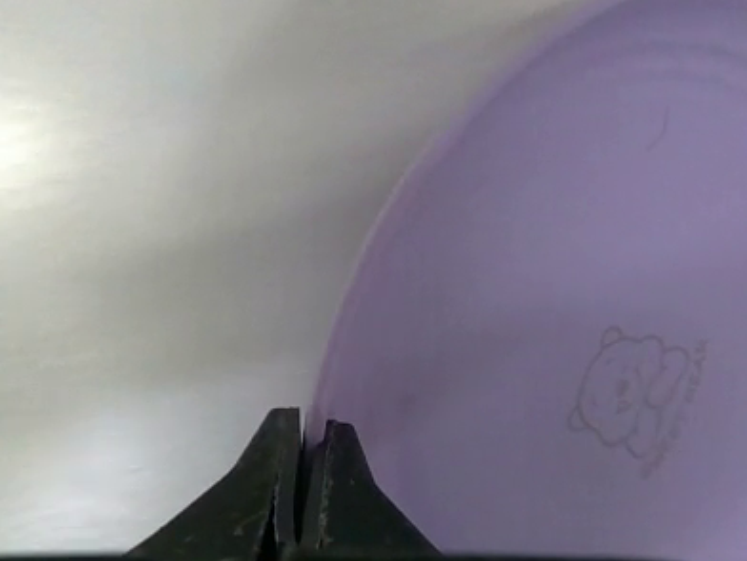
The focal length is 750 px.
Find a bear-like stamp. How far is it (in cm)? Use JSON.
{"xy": [639, 407], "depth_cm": 18.5}
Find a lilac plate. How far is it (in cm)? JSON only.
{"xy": [629, 268], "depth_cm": 17.2}
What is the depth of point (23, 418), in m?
0.169
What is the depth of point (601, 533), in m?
0.191
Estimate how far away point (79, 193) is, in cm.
15.8
